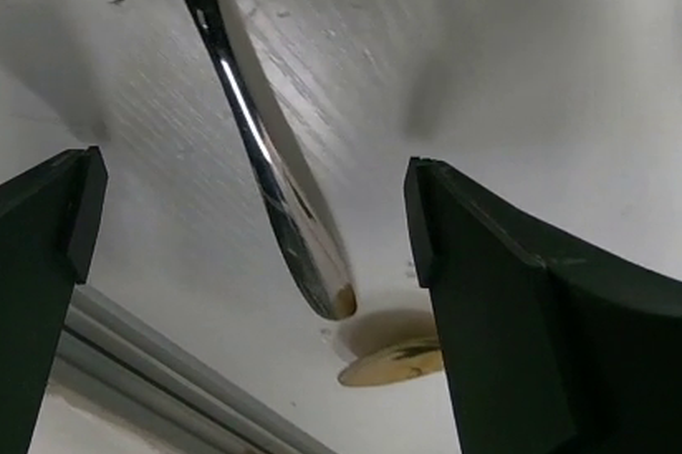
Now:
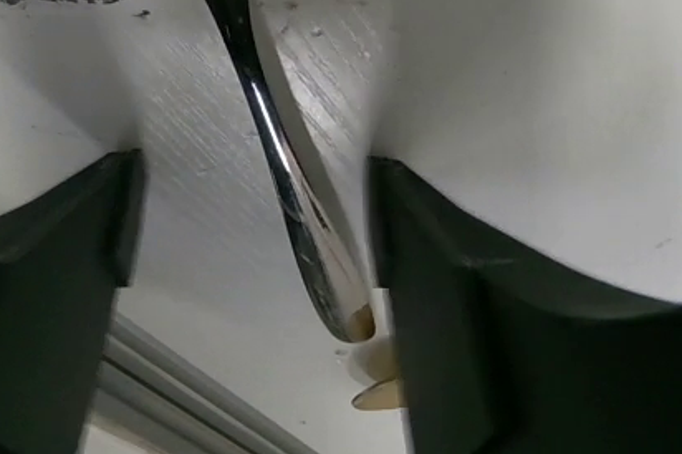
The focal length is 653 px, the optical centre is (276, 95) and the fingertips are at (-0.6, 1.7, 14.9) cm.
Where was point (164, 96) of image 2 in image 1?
[141, 80]
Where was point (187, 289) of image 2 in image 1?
[172, 271]
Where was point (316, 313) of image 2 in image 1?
[301, 295]
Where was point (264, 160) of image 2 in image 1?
[240, 141]
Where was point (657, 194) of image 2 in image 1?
[618, 162]
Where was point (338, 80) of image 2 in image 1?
[306, 59]
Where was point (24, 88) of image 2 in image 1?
[5, 77]
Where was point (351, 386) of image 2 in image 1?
[336, 363]
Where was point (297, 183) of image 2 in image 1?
[273, 162]
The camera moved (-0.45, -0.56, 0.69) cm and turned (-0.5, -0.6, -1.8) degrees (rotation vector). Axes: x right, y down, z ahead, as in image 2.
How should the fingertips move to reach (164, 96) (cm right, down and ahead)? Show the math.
In image 1: (141, 80)
Lens distortion: small
Corrected for the turn = (141, 80) rotated by (0.5, 0.6, 1.8) degrees = (149, 70)
Parallax in y = 70 - 96 = -26 px
Pixels from centre = 70 - 95 = -25 px
Depth = (focal length * move down - pixels from centre * move ahead) / parallax = (653 * (-0.56) - (-25) * 0.69) / (-26) = (-365.68 - (-17.25)) / (-26) = -348.43 / (-26) = 13.4 cm
Right of the camera = (x - centre x) * depth / focal length = (164 - 276) * 13.4 / 653 = -2.3 cm
Down from the camera = (y - centre y) * depth / focal length = (96 - 95) * 13.4 / 653 = 0.0 cm
From the fingertips = (right, down, depth) - fingertips = (-2.3, 0.0, 13.4) - (-0.6, 1.7, 14.9) = (-1.7, -1.7, -1.5) cm
Would the fingertips close on that exact spot? no
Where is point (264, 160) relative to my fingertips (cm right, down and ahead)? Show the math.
In image 1: (240, 141)
Lens distortion: small
Corrected for the turn = (240, 141) rotated by (0.5, 0.6, 1.8) degrees = (246, 134)
Parallax in y = 134 - 160 = -26 px
Pixels from centre = 134 - 95 = 39 px
Depth = (focal length * move down - pixels from centre * move ahead) / parallax = (653 * (-0.56) - 39 * 0.69) / (-26) = (-365.68 - 26.91) / (-26) = -392.59 / (-26) = 15.1 cm
Right of the camera = (x - centre x) * depth / focal length = (264 - 276) * 15.1 / 653 = -0.3 cm
Down from the camera = (y - centre y) * depth / focal length = (160 - 95) * 15.1 / 653 = 1.5 cm
From the fingertips = (right, down, depth) - fingertips = (-0.3, 1.5, 15.1) - (-0.6, 1.7, 14.9) = (0.3, -0.2, 0.2) cm
Would the fingertips close on that exact spot? yes
